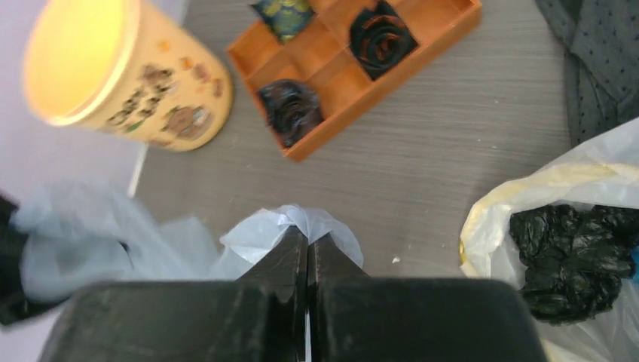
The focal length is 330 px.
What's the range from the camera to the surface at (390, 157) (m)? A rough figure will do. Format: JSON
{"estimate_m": 0.50}
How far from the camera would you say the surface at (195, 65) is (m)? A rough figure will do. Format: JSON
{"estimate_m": 0.54}
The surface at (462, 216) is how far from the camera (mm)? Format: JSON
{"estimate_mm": 443}
